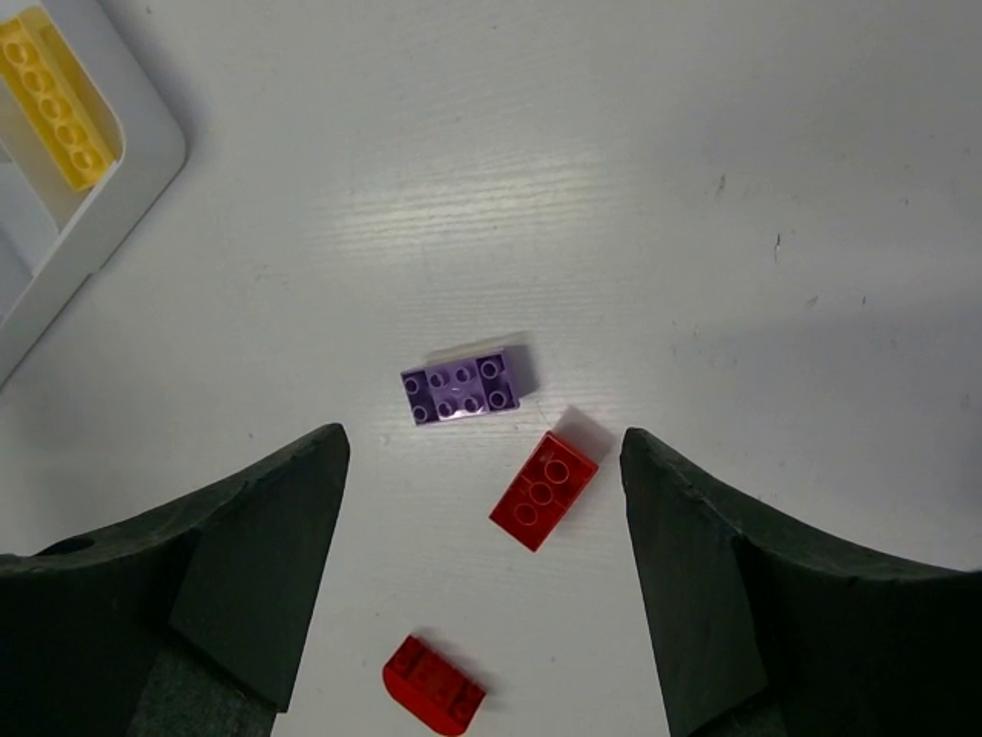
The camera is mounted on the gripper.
Which one's nearer, the purple brick at (461, 384) or the curved red brick at (434, 684)? the purple brick
check: width of the purple brick at (461, 384) < 2 in? yes
Give the depth of the yellow brick at (60, 95) relative to the camera. Report lengths in inches. No need to be exact. 14 in
